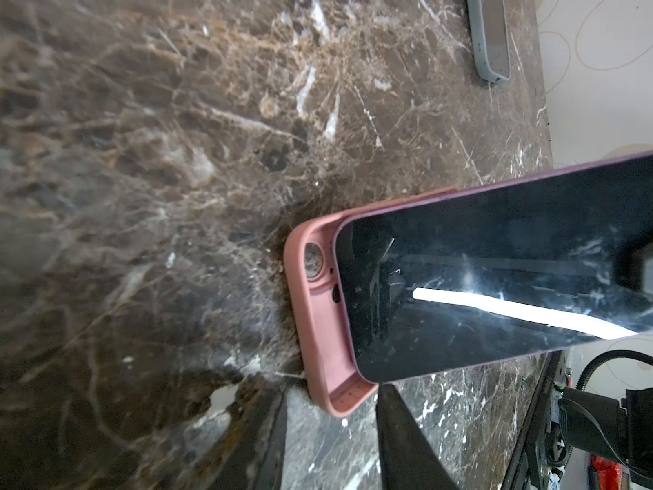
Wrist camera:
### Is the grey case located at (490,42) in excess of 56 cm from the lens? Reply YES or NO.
NO

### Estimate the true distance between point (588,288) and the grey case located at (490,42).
23.9 cm

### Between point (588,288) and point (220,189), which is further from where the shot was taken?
point (588,288)

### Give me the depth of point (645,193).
10.4 cm

